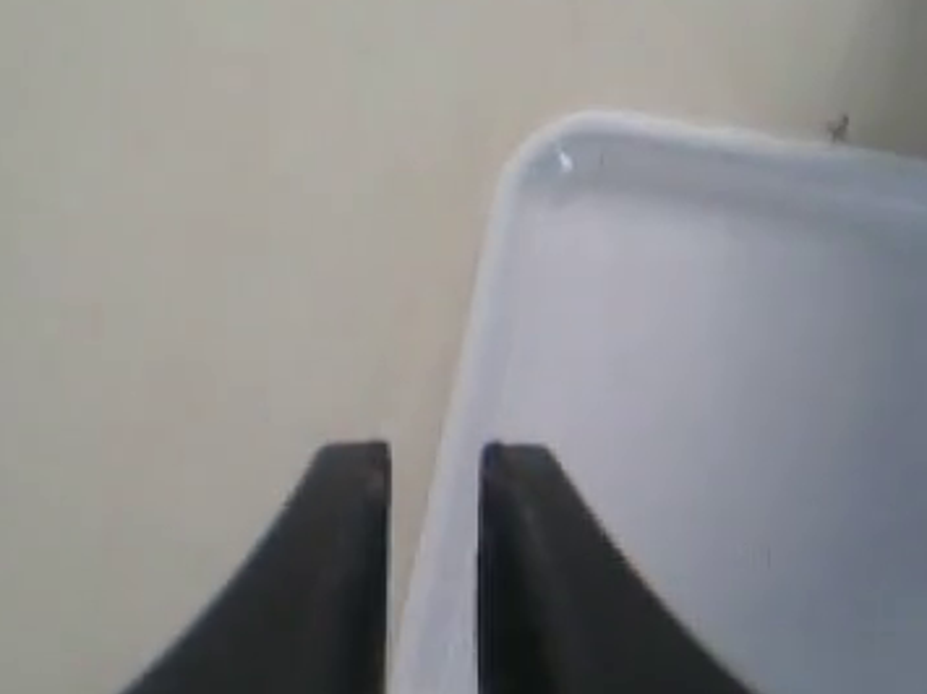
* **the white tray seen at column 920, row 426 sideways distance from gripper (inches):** 5 to the right
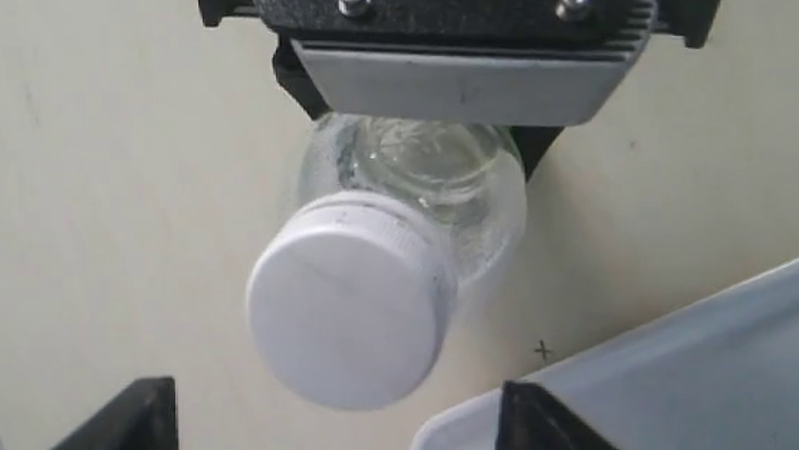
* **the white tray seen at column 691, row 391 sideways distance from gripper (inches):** 6 to the right
